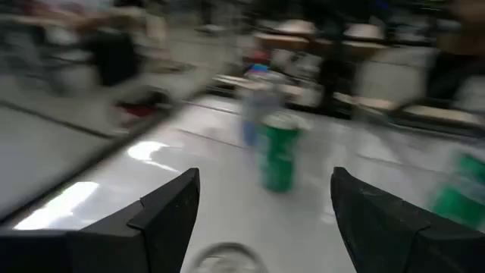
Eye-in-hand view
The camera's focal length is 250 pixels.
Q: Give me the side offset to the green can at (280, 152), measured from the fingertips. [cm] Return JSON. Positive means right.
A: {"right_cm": 4.1}
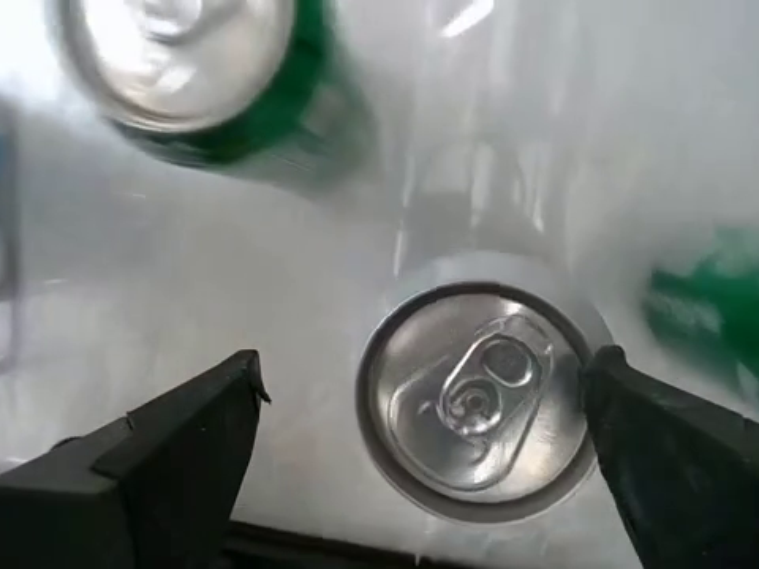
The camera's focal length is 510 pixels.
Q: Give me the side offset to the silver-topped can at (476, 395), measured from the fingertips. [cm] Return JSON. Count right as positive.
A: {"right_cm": 1.2}
